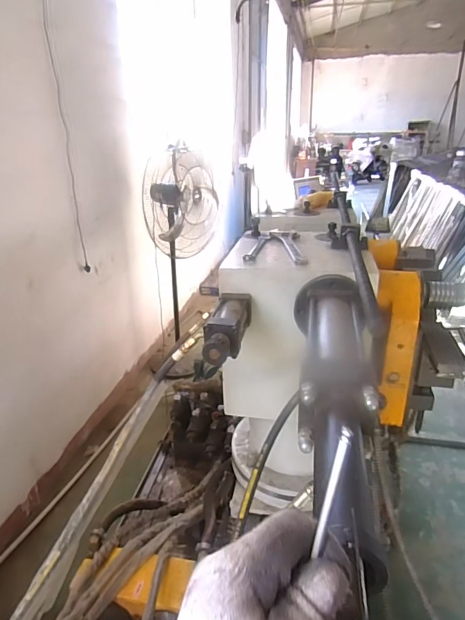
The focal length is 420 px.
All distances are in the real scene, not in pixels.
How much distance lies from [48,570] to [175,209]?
2155 millimetres

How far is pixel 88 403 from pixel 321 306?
1832 millimetres

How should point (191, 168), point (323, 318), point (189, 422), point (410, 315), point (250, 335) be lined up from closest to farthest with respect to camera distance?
point (323, 318), point (250, 335), point (410, 315), point (189, 422), point (191, 168)

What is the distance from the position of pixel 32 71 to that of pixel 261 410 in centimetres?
172.1

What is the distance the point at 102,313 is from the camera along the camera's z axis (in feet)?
7.929

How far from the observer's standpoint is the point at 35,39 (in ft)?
5.832

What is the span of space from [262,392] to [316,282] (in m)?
0.308

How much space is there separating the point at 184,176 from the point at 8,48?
1104 millimetres

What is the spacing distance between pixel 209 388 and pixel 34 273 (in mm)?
902

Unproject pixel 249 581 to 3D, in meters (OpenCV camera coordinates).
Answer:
(0.009, 0.149, 0.230)

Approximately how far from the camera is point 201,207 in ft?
9.049

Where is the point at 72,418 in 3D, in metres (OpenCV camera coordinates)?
(-0.843, 0.573, 2.206)

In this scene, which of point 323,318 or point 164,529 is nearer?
point 323,318

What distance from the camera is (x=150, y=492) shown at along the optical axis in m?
1.584

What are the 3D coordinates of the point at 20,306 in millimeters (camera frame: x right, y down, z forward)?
(-879, -15, 1732)

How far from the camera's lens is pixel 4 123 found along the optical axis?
1.638 metres

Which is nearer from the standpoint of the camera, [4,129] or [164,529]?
[164,529]

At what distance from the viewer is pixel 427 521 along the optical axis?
1.820 m

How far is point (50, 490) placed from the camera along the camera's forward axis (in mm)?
1982

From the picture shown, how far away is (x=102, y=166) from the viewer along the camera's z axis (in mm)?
2405

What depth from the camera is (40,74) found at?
1814 millimetres

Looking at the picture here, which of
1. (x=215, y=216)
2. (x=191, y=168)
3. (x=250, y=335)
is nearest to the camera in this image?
(x=250, y=335)

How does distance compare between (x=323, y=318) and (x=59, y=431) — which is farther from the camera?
(x=59, y=431)
